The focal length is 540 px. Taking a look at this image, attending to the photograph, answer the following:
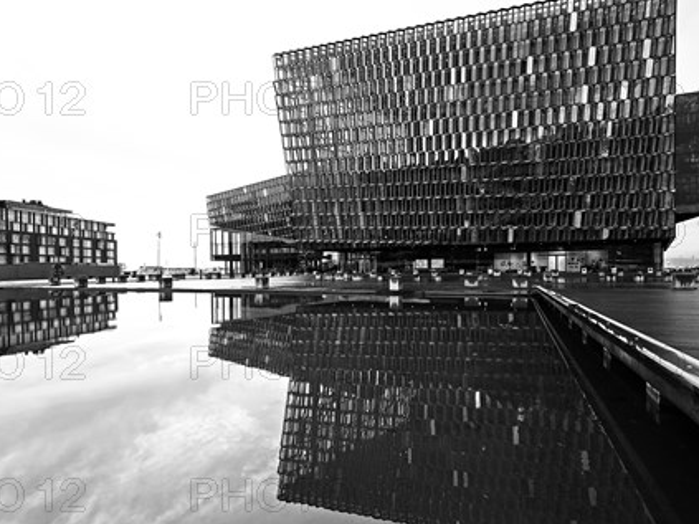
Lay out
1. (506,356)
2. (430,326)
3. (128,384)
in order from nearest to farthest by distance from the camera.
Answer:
(128,384)
(506,356)
(430,326)

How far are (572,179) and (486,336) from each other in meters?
62.4

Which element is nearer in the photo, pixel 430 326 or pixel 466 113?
pixel 430 326

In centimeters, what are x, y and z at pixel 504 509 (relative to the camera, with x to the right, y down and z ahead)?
(121, 193, 413)

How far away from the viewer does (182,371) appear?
9.58 metres

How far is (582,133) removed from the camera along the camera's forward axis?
68.8 metres

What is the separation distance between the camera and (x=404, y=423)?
6.31m

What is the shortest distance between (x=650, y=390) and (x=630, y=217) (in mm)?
68053

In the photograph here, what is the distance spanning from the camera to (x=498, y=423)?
620cm

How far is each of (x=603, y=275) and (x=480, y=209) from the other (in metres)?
18.3

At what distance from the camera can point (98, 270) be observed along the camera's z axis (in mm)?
70278

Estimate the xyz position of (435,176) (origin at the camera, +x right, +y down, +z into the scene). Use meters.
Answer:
(11.79, -11.74, 74.01)

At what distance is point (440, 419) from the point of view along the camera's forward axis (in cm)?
646

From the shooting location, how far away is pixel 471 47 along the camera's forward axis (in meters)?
72.4

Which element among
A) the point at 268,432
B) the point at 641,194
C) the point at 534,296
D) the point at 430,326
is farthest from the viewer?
the point at 641,194

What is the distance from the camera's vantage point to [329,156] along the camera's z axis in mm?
80180

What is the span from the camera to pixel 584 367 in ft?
30.7

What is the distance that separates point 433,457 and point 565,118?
7228cm

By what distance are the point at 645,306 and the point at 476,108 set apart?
64522mm

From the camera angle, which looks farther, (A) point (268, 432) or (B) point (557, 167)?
(B) point (557, 167)

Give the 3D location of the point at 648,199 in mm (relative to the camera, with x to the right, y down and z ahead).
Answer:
(36971, -7731, 66536)

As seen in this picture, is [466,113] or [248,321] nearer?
[248,321]

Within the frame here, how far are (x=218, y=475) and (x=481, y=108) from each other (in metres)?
74.0
